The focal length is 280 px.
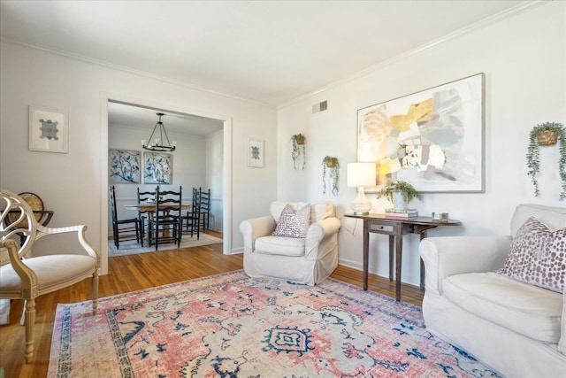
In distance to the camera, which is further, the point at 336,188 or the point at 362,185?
the point at 336,188

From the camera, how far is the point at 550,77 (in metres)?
2.06

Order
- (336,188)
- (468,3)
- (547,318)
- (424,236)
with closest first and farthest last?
(547,318) < (468,3) < (424,236) < (336,188)

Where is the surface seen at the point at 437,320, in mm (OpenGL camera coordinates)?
(1008, -855, -1805)

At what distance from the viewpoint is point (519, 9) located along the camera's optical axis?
85.8 inches

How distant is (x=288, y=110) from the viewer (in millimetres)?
4535

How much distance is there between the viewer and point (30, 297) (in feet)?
5.08

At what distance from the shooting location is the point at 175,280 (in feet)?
9.84

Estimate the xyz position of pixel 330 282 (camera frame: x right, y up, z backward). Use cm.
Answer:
(50, -99, -291)

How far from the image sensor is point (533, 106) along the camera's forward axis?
2.13 meters

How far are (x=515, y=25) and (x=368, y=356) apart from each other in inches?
108

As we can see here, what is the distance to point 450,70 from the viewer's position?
2609mm

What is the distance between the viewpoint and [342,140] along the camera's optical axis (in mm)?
3643

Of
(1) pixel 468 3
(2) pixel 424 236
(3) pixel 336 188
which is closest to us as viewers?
(1) pixel 468 3

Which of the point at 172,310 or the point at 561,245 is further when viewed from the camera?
the point at 172,310

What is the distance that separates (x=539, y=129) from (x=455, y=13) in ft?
3.75

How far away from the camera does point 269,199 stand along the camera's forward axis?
4.66 m

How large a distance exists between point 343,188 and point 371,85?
1.30m

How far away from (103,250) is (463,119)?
13.0 ft

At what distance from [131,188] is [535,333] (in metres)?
6.74

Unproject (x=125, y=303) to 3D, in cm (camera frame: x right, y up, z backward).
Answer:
(-135, -98, -237)

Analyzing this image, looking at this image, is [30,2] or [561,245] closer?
[561,245]

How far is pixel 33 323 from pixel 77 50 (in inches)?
107
